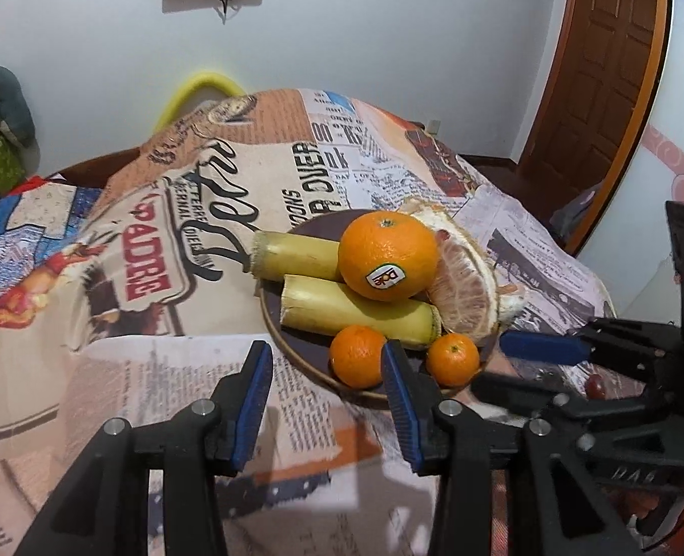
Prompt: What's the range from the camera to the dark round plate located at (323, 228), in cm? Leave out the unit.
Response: 27.8

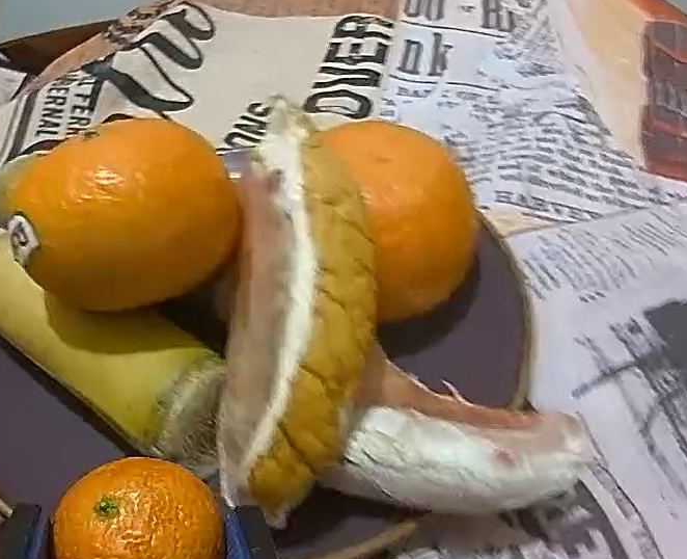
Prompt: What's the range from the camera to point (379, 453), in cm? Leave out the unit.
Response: 14.0

